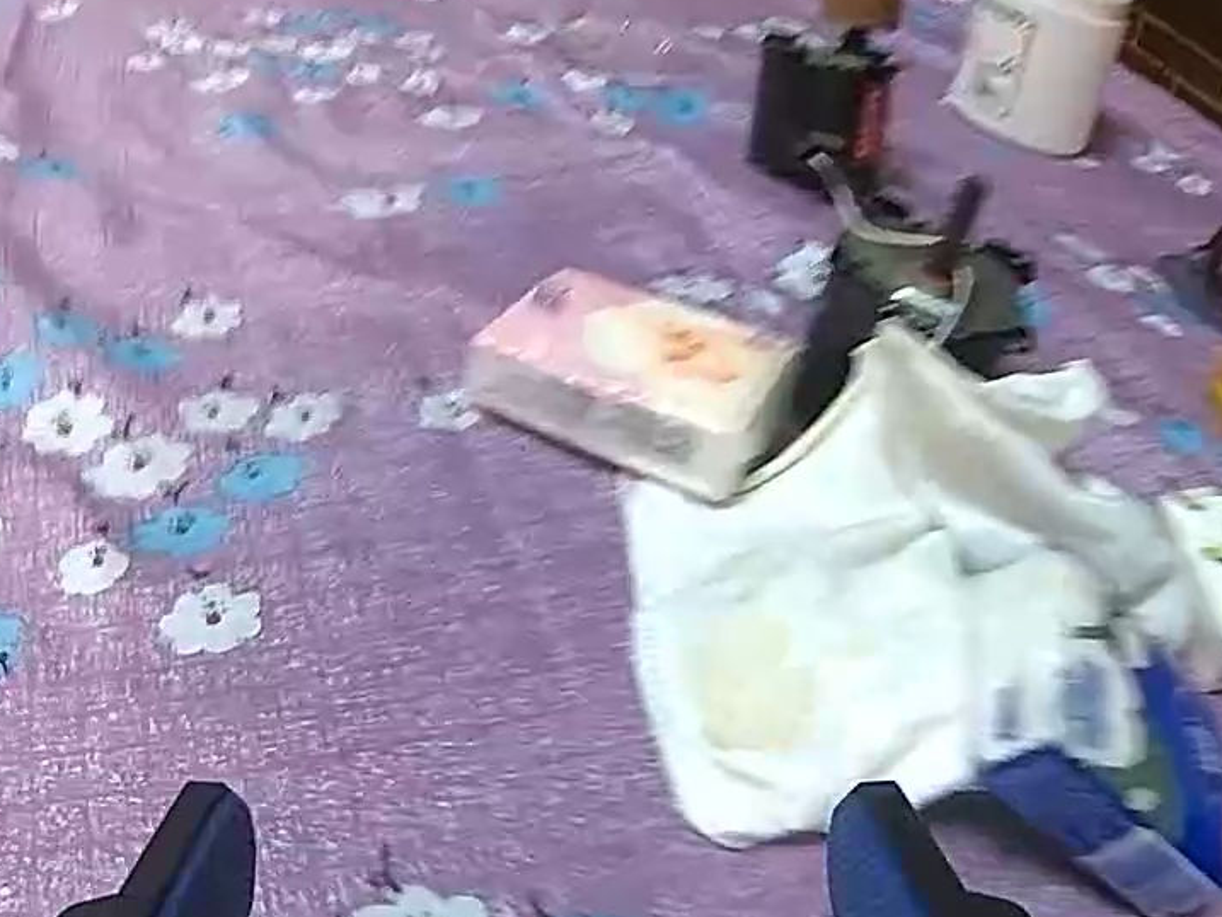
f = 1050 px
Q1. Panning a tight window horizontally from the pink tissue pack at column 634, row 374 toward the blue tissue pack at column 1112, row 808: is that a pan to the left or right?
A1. Right

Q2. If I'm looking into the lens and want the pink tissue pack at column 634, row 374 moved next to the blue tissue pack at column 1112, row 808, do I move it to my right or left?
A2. Left

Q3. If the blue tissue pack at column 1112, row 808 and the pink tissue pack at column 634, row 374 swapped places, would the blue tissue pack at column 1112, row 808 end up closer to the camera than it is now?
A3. No

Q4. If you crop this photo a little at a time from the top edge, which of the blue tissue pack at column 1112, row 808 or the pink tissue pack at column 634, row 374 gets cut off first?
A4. The pink tissue pack

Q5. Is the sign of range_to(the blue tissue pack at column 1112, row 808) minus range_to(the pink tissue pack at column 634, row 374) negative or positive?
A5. Negative

